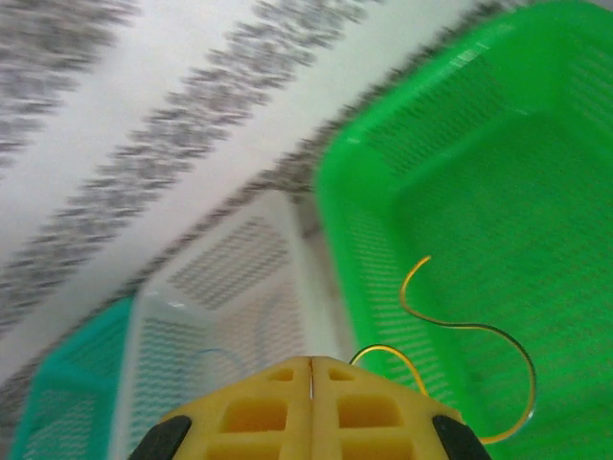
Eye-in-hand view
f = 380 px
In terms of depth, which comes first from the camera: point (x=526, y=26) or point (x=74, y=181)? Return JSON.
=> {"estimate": "point (x=526, y=26)"}
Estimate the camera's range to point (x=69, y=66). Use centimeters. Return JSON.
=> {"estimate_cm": 32.9}
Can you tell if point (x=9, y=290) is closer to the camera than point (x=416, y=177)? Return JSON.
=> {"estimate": false}
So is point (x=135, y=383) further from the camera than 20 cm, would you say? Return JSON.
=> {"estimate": true}
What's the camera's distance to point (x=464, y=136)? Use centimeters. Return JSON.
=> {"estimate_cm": 40.1}
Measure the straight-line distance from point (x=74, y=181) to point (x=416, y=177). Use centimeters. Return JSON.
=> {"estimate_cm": 38.2}
